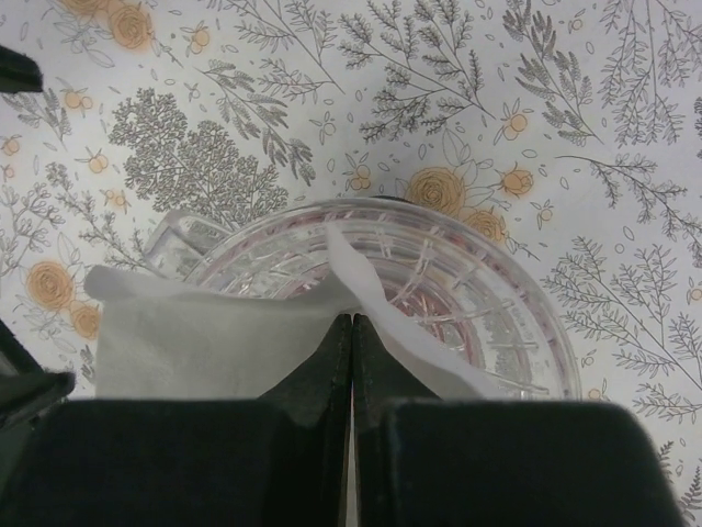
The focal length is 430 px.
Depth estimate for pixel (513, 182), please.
The depth is 28.9 centimetres.
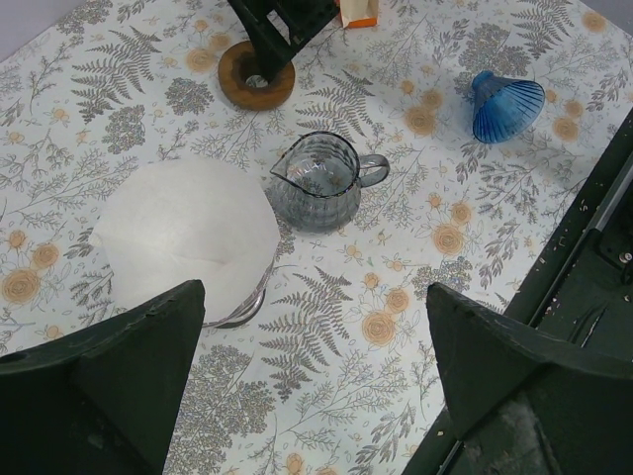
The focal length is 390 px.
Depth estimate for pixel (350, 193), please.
The depth is 41.3 centimetres.
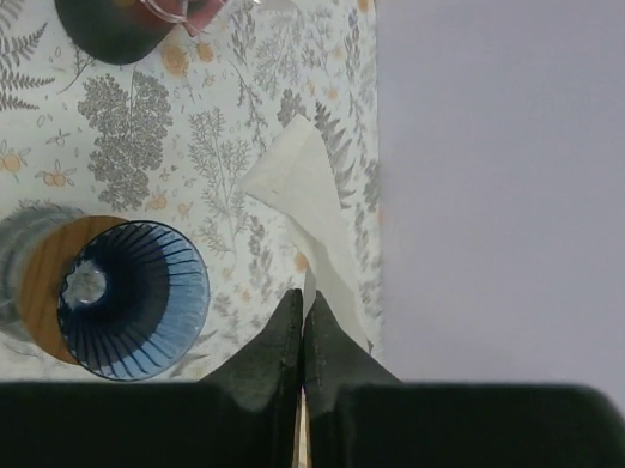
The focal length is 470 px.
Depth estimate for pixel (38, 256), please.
The depth is 27.8 centimetres.
